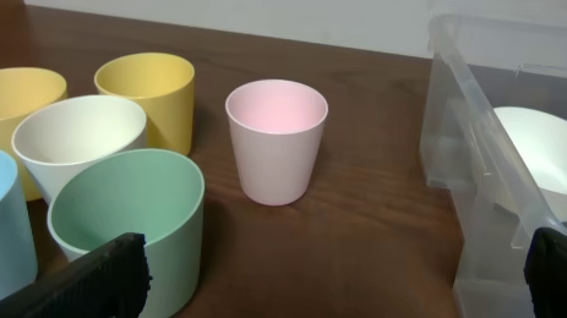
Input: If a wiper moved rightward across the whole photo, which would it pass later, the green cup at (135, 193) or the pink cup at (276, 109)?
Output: The pink cup.
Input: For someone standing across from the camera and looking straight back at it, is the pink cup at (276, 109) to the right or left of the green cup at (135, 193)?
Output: Left.
